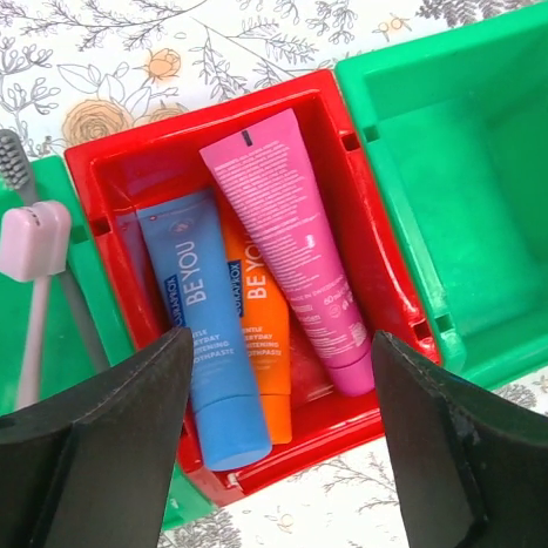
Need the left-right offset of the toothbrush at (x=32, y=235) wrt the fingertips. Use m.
I'd say 0.091 m to the left.

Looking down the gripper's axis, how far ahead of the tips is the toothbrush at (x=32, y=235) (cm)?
Approx. 3.8 cm.

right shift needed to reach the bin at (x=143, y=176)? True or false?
false

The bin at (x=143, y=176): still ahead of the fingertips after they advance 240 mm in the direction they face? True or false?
false

